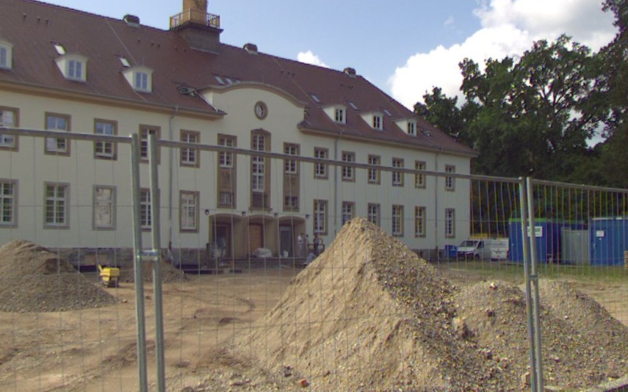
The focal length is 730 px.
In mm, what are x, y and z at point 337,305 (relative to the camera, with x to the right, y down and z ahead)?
(334, 1562, 10777)

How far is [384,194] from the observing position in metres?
58.6

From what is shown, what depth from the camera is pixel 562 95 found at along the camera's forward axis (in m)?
79.5

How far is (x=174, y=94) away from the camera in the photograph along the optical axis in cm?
4616

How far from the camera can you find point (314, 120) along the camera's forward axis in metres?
54.0

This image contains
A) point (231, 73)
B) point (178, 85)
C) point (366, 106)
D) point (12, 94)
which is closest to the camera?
point (12, 94)

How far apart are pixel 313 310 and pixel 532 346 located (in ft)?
11.8

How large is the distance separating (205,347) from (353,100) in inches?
1990

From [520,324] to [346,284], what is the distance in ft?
8.64

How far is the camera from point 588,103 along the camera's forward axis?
251 ft

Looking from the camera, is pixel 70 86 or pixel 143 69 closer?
pixel 70 86

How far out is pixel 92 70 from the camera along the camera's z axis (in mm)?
43206

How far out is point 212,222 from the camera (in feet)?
153

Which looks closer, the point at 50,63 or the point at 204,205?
the point at 50,63

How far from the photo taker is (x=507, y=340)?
9.25 metres

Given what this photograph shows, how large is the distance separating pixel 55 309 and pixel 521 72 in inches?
2600

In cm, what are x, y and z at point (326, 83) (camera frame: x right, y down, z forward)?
(95, -914, 6239)

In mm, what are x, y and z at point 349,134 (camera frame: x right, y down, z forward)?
(2592, -4425, 55264)

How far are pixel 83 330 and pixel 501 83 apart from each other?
6974cm

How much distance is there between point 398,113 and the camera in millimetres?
65455

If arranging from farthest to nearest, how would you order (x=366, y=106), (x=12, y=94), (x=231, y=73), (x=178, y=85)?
(x=366, y=106)
(x=231, y=73)
(x=178, y=85)
(x=12, y=94)

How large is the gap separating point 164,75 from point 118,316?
3096cm
